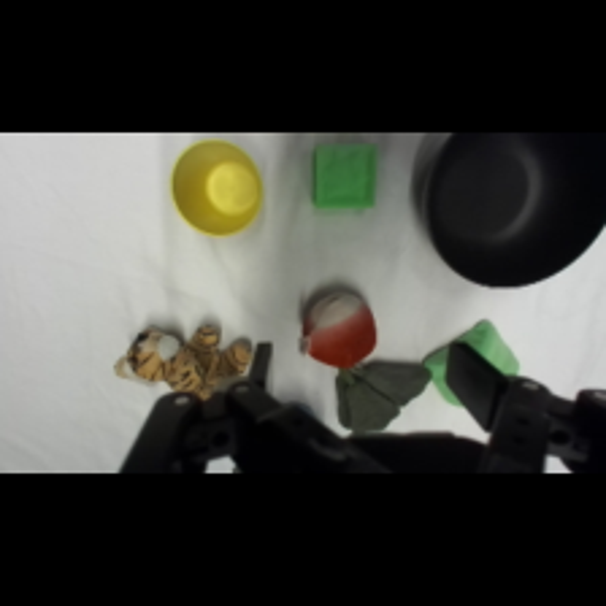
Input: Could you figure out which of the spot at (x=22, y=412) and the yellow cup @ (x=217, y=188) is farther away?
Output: Checking the spot at (x=22, y=412) against the yellow cup @ (x=217, y=188), the farther from the camera turns out to be the spot at (x=22, y=412).
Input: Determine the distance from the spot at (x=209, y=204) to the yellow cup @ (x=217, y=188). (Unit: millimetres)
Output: The vector from the spot at (x=209, y=204) to the yellow cup @ (x=217, y=188) has a length of 20 millimetres.
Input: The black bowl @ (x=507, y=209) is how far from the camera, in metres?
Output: Looking through the camera, the black bowl @ (x=507, y=209) is about 0.359 metres away.
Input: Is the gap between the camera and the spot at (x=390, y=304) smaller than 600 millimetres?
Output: yes
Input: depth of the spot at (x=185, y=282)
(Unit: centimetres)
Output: The spot at (x=185, y=282) appears at a camera distance of 38.4 centimetres.
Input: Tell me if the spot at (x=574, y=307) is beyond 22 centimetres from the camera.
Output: yes
